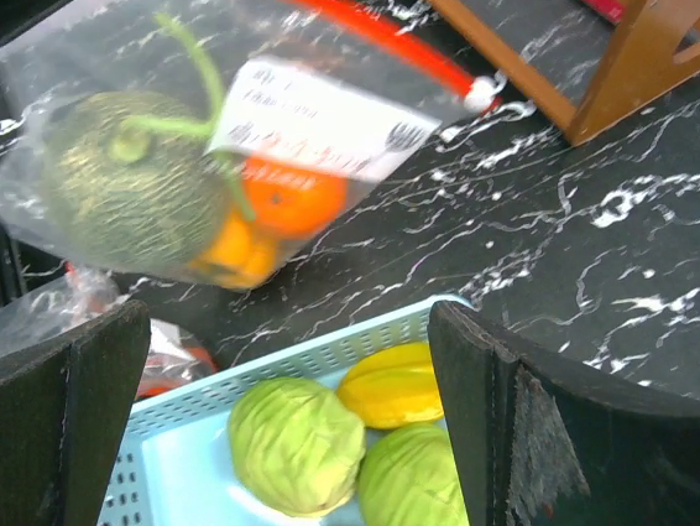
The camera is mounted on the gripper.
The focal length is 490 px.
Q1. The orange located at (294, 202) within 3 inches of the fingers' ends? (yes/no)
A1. No

